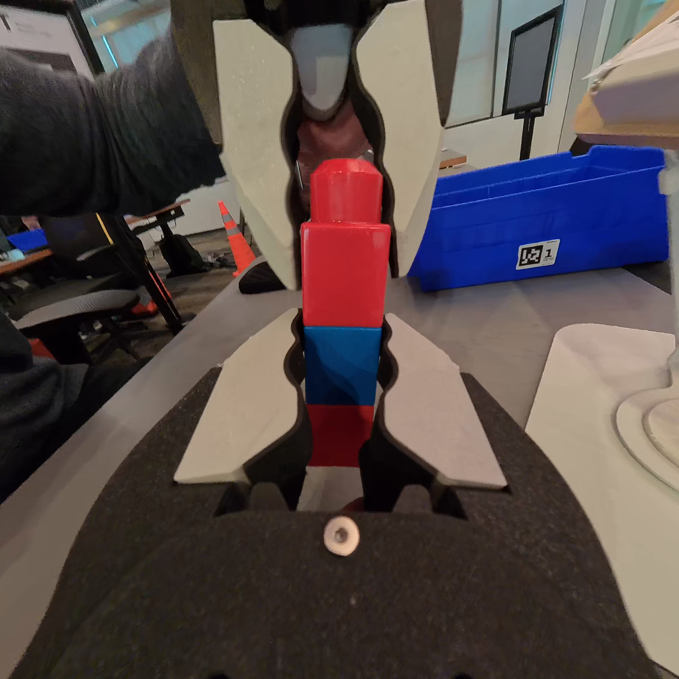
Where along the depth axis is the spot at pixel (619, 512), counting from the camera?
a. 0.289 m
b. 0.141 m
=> b.
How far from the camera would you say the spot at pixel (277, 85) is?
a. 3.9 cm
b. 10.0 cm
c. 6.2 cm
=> b.
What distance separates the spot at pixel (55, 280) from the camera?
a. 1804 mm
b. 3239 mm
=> a.
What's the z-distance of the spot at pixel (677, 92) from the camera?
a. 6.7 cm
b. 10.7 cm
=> b.
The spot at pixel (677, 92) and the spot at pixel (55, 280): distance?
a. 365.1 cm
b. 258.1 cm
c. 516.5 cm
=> b.
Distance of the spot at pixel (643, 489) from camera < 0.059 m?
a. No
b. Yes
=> a.
